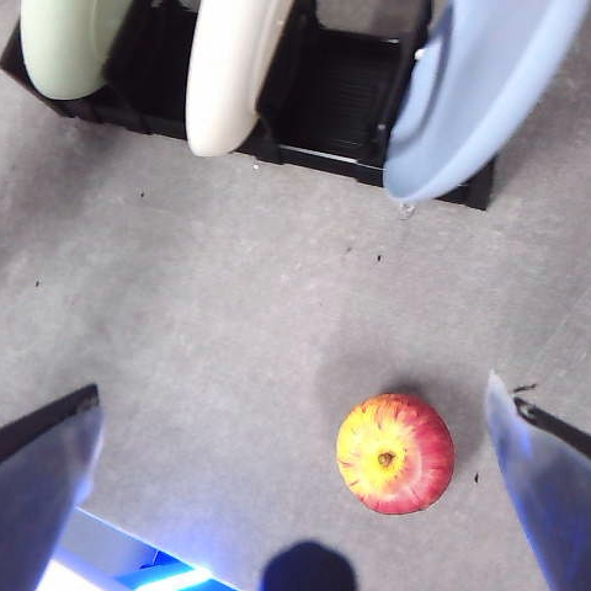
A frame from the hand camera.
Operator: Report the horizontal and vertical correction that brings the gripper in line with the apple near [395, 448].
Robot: Right by 0.057 m / down by 0.130 m
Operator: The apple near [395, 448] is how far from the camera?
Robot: 0.326 m
